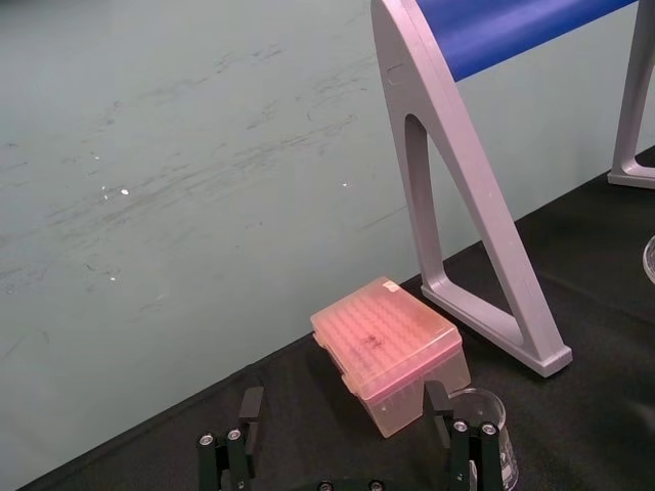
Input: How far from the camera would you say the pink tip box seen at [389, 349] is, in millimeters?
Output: I'd say 278 mm.
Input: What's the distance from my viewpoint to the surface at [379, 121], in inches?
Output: I'd estimate 27.3 in.
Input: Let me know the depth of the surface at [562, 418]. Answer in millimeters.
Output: It's roughly 237 mm from the lens.
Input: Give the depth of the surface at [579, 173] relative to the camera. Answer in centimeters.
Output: 85.0 cm, roughly.
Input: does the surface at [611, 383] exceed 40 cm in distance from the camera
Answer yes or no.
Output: No.
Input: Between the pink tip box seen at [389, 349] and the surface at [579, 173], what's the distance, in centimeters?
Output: roughly 78.3 cm
